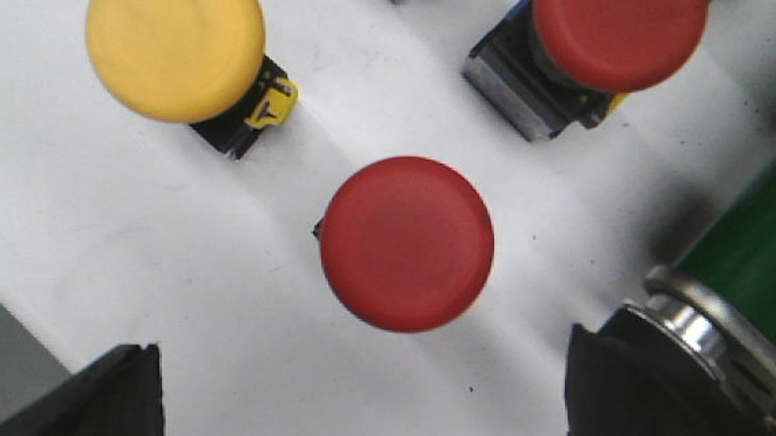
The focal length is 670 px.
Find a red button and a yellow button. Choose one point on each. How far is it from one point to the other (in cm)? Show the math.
Red button: at (406, 230), depth ≈ 14.3 cm
Yellow button: at (176, 29), depth ≈ 14.1 cm
Difference across the image ≈ 6.4 cm
Depth difference = 14.3 - 14.1 = 0.2 cm
Distance = sqrt(difference across the image^2 + depth difference^2) = sqrt(6.4^2 + 0.2^2) = 6.4 cm
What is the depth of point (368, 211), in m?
0.143
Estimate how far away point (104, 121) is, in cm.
21.2
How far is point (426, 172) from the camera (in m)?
0.144
